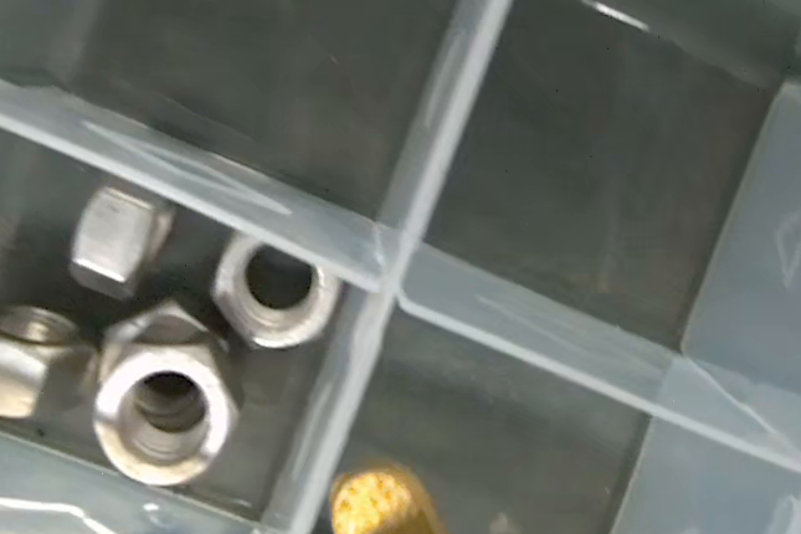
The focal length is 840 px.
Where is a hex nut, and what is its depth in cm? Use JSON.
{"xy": [29, 353], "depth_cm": 15.1}
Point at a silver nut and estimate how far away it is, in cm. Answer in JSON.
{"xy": [277, 327], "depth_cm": 16.7}
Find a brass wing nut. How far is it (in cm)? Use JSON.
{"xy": [384, 518], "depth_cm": 9.2}
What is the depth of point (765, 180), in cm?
17.7
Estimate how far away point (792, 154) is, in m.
0.170
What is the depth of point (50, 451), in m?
0.174
